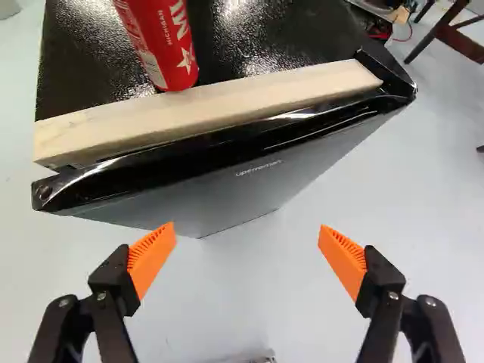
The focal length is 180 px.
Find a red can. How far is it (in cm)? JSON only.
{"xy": [162, 45], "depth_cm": 16.8}
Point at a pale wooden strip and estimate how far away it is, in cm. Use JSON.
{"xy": [205, 110], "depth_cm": 21.3}
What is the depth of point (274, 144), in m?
0.24
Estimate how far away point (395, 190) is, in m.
1.13
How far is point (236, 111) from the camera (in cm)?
21.6
